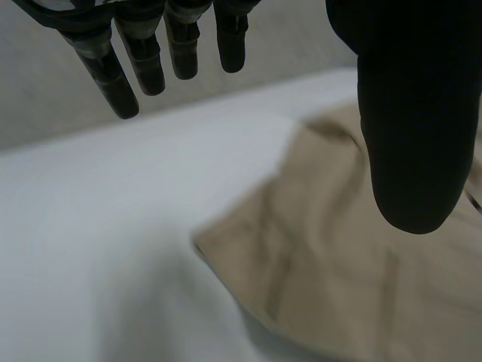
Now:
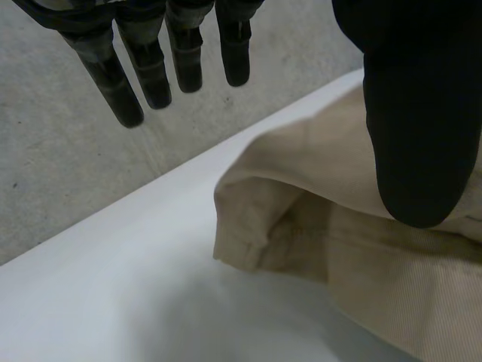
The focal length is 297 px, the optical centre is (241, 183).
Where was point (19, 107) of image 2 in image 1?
[32, 21]
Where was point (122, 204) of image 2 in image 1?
[103, 125]
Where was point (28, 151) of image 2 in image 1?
[34, 60]
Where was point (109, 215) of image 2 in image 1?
[90, 131]
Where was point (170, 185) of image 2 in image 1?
[145, 121]
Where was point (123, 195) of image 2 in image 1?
[106, 117]
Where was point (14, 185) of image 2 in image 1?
[18, 86]
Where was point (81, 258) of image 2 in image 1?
[62, 160]
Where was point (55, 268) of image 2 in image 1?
[41, 161]
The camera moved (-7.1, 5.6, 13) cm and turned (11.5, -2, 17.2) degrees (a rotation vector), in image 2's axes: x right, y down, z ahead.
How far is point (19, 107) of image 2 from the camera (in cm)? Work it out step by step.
In image 1: (32, 21)
Lens distortion: small
With the camera's turn undone = (32, 21) rotated by (-11.5, 2, -17.2) degrees = (33, 153)
Shift in y = 153 - 107 = 46 px
Pixels from centre = 153 - 183 = -30 px
Depth = (focal length · move down - pixels from centre · move ahead) / shift = (297 · 5.6 - (-30) · 13) / 46 = (1663.2 - (-390)) / 46 = 2053.2 / 46 = 44.6 cm
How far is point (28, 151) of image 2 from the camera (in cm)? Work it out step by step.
In image 1: (34, 60)
Lens distortion: small
With the camera's turn undone = (34, 60) rotated by (-11.5, 2, -17.2) degrees = (40, 186)
Shift in y = 186 - 151 = 35 px
Pixels from centre = 186 - 183 = 3 px
Depth = (focal length · move down - pixels from centre · move ahead) / shift = (297 · 5.6 - 3 · 13) / 35 = (1663.2 - 39) / 35 = 1624.2 / 35 = 46.4 cm
